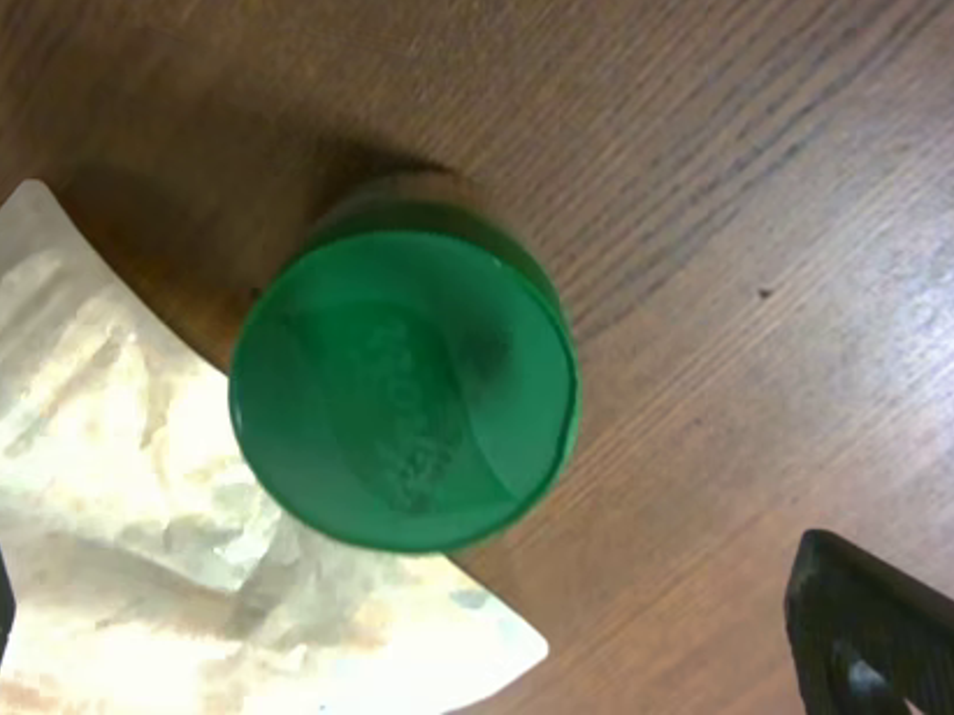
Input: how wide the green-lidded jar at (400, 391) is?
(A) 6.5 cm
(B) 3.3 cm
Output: (A)
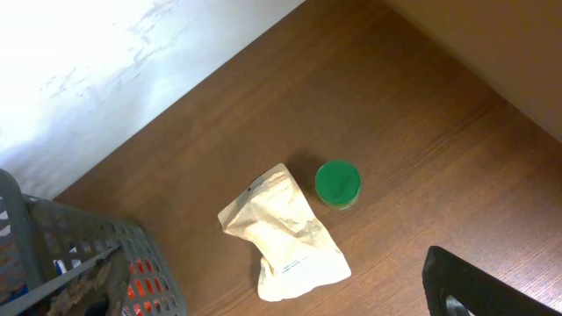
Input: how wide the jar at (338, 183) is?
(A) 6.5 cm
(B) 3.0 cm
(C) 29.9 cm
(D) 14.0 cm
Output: (A)
